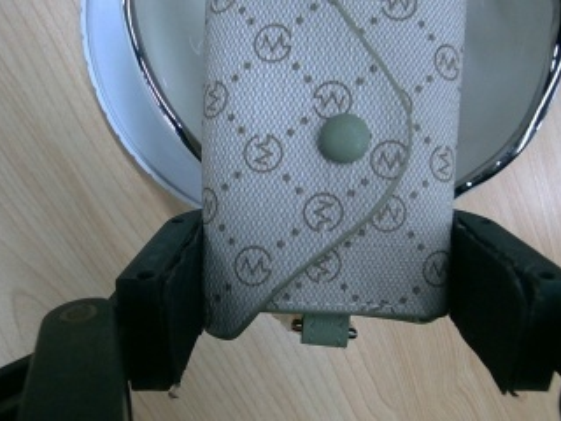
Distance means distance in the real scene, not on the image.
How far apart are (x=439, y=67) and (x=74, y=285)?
0.544ft

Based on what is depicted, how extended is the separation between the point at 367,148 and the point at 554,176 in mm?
242

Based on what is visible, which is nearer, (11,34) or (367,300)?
(367,300)

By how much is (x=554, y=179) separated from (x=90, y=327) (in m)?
0.293

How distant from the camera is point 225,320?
0.284 ft

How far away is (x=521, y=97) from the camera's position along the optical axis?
4.14 inches

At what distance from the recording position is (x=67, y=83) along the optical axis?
162mm

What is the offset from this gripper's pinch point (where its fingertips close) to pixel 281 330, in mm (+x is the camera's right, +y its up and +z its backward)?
(-12, -55, -89)

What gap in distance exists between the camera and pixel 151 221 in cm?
17.7

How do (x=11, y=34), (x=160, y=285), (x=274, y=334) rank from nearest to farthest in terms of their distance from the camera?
1. (x=160, y=285)
2. (x=11, y=34)
3. (x=274, y=334)

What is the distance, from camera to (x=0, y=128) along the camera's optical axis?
15.6cm

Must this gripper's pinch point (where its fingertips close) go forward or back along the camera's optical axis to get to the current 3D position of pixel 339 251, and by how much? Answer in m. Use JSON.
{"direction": "back", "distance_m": 0.028}

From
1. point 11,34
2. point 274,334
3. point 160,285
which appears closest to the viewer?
point 160,285

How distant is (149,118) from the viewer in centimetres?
16.0

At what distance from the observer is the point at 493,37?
112mm

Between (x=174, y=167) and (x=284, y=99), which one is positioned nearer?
(x=284, y=99)

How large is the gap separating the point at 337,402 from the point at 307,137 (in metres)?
0.186

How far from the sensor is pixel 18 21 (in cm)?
15.5

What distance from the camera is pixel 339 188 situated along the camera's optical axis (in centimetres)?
8.2

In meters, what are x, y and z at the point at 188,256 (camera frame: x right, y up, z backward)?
(-0.019, -0.009, -0.078)

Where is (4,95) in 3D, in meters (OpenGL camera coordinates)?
(-0.111, 0.046, -0.156)

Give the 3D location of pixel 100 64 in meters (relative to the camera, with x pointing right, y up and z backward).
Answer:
(-0.071, 0.058, -0.153)

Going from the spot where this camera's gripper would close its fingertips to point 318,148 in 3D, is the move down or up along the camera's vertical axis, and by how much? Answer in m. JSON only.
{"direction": "up", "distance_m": 0.022}

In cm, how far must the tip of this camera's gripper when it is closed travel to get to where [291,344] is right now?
11.1
